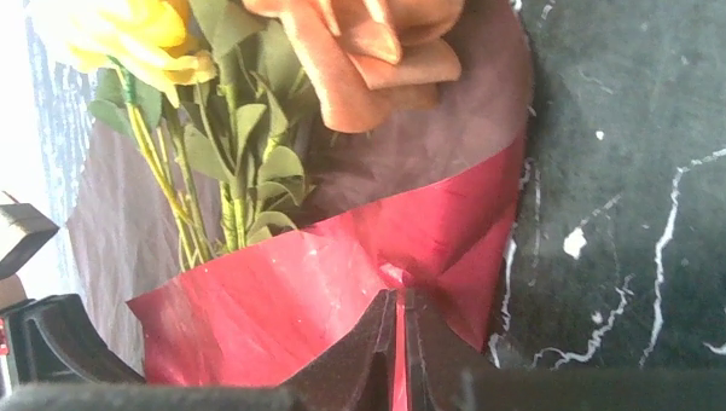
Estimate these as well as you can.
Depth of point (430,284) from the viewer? 140 mm
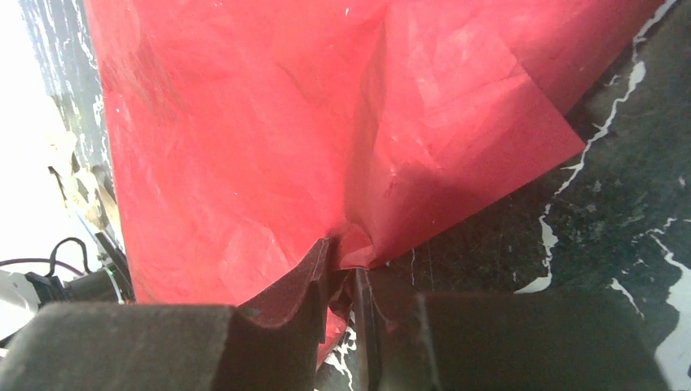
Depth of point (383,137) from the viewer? 111 mm
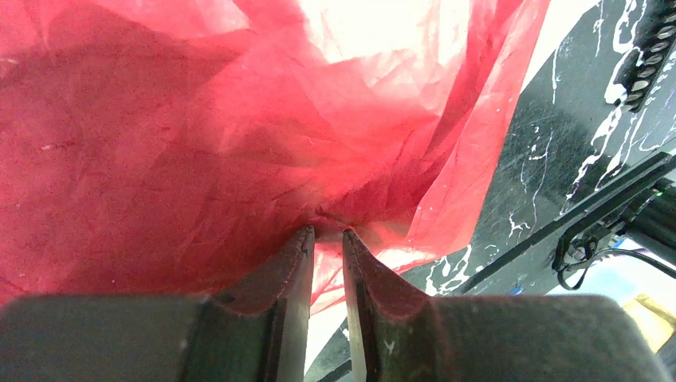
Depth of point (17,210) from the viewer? 80 mm
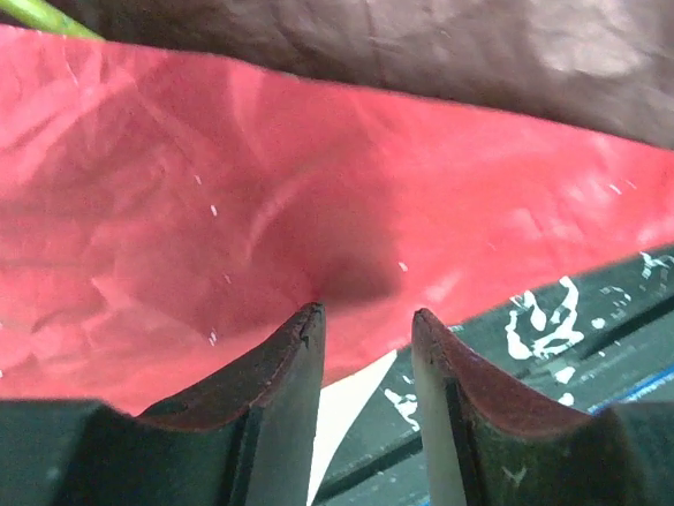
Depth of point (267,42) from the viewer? 130 mm
